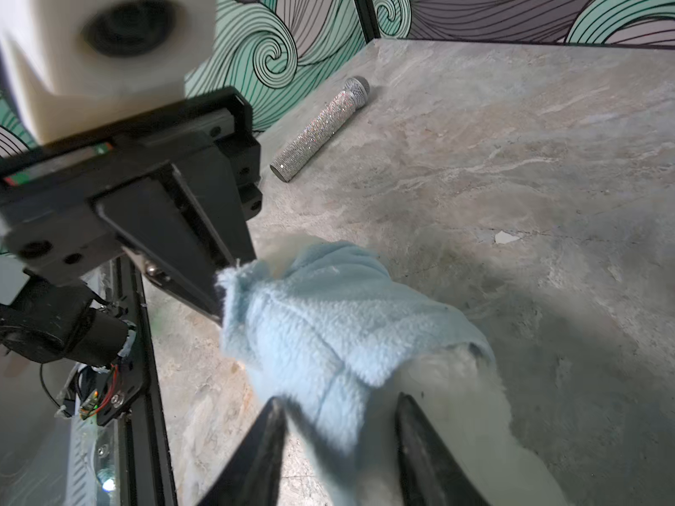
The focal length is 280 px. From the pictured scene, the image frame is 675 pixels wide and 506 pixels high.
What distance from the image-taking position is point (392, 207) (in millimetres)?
369

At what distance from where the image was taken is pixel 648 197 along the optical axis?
25.3cm

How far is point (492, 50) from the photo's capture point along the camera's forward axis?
47.0 cm

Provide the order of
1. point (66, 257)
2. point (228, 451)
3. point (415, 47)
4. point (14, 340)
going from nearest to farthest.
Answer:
point (66, 257) < point (228, 451) < point (14, 340) < point (415, 47)

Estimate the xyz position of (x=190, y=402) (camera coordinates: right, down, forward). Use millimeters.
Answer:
(-169, 161, 329)

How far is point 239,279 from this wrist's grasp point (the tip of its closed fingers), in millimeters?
54

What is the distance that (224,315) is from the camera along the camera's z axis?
10.2 centimetres

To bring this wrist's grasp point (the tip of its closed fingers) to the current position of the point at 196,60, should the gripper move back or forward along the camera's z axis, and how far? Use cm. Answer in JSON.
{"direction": "back", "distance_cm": 2.6}

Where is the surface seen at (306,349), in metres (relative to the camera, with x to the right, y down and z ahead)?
(-0.009, 0.028, 0.089)

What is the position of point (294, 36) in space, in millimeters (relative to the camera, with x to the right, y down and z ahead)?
(-97, -460, 638)

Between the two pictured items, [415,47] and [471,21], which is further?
[415,47]

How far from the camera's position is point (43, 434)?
0.392 m

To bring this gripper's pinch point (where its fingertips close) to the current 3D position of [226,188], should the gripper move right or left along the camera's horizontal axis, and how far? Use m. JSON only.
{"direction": "left", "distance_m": 0.044}

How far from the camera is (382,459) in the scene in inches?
3.22

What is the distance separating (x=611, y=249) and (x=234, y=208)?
304 mm

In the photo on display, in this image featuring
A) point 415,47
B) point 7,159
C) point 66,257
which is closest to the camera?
point 7,159

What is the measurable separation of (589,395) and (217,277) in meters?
0.254

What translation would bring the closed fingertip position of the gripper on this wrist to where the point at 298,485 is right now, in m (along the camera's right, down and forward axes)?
(-0.032, 0.133, 0.146)

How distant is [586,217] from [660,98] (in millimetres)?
172

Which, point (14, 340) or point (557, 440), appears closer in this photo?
point (557, 440)

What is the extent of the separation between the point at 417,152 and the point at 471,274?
20.1 cm

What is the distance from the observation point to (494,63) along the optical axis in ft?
1.474

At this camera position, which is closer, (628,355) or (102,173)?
(102,173)

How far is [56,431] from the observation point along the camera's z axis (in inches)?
15.15

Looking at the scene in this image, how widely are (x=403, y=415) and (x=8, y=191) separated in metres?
0.134

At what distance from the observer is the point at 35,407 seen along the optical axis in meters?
0.431

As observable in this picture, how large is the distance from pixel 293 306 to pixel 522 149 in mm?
359
